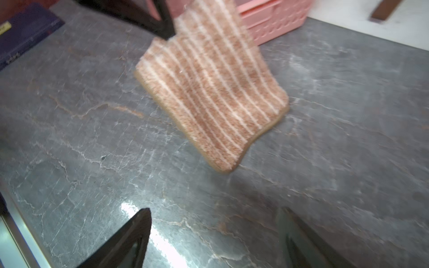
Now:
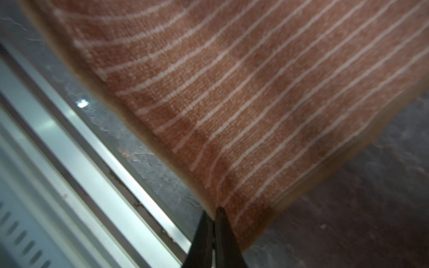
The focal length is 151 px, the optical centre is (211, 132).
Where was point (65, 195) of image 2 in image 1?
out of view
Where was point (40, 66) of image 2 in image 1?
[38, 237]
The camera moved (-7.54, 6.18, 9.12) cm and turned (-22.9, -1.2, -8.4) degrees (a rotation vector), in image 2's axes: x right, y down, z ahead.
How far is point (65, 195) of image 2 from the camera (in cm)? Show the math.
In image 1: out of view, so can't triangulate
Depth: about 12.8 cm
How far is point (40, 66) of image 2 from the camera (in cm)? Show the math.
In image 1: (38, 237)
Lens distortion: small, but non-square pixels can throw off triangulation
Depth: about 13.0 cm
